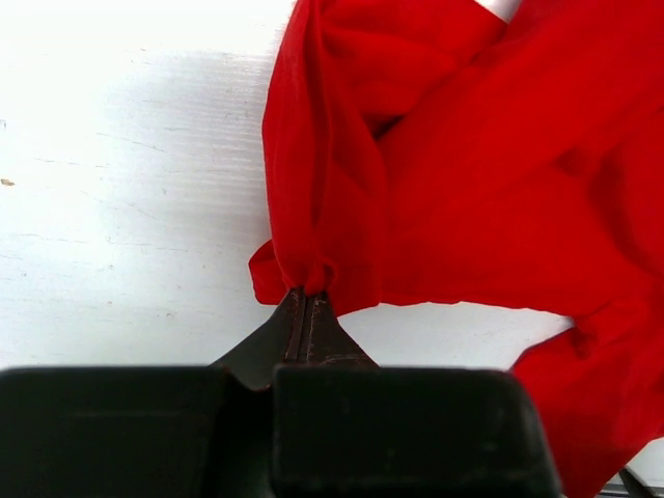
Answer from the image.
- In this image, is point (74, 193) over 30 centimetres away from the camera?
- no
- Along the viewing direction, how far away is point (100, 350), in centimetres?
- 25.3 centimetres
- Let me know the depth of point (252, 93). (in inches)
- 7.1 inches
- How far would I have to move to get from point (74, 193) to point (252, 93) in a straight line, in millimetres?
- 105 millimetres
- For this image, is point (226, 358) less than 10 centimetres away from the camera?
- yes
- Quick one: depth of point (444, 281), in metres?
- 0.225 metres
